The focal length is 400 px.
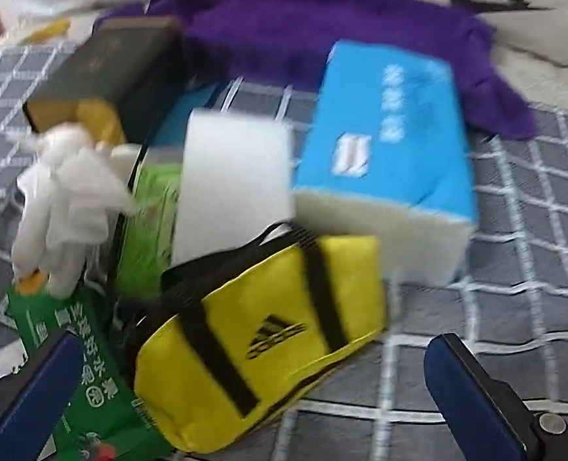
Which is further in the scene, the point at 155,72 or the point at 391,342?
the point at 155,72

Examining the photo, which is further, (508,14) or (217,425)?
(508,14)

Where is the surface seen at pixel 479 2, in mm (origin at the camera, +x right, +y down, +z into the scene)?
(237, -266, 380)

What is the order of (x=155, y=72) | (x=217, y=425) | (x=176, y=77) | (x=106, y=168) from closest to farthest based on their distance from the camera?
(x=217, y=425) → (x=106, y=168) → (x=155, y=72) → (x=176, y=77)

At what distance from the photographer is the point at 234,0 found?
43.3cm

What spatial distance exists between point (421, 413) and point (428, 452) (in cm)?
2.0

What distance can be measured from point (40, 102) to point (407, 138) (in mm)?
222

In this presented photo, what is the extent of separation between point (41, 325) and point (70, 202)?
2.66 inches

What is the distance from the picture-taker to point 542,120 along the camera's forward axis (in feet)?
0.985

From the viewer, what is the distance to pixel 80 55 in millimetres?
245

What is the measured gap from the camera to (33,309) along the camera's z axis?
18.0 cm

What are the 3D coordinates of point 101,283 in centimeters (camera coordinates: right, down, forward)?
(-9.3, 2.8, 18.9)

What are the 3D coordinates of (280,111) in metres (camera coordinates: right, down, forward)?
(-0.002, -0.091, 0.300)

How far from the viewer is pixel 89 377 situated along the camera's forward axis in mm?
165

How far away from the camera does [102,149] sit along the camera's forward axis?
0.218m

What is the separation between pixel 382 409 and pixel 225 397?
7.4 centimetres

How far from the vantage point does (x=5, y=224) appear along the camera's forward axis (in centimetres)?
21.9

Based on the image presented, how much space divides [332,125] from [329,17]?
27.9cm

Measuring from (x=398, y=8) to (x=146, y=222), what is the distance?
1.289 feet

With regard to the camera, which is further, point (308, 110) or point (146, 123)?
point (308, 110)

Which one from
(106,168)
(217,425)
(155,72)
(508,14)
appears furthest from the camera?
(508,14)

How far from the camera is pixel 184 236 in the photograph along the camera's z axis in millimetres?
162

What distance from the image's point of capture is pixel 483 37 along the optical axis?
1.132 ft
